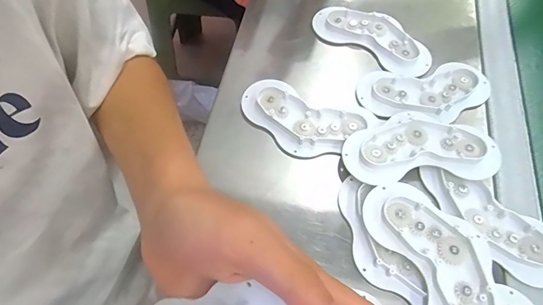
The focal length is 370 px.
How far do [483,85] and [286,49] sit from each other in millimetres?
229

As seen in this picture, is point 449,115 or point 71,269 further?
point 449,115

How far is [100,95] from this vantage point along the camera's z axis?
0.993 ft

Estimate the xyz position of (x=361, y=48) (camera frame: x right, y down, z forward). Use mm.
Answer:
(108, -125, 445)

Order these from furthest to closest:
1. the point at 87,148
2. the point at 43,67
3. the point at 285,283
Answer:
the point at 87,148, the point at 43,67, the point at 285,283

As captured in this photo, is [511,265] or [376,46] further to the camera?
[376,46]

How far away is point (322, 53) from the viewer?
0.44 m

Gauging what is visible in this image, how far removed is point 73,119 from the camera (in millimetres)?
276

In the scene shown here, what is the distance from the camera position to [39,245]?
30.9 centimetres

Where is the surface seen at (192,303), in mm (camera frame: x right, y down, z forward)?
(-41, 78, 191)

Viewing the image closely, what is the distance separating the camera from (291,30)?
0.48 meters

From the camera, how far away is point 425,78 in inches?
16.34

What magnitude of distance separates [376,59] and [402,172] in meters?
0.16

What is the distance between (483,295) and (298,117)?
9.01 inches

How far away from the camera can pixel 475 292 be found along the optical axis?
295 millimetres

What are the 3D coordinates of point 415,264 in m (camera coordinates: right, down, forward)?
(0.120, 0.093, 0.308)

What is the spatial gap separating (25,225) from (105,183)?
0.227 ft

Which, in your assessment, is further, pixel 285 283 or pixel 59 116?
pixel 59 116

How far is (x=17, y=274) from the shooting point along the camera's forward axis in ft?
0.98

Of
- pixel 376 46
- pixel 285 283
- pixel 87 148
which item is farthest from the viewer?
pixel 376 46

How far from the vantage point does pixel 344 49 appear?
0.45m

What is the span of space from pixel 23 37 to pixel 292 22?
13.22 inches

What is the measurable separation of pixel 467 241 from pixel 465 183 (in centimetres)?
7.0
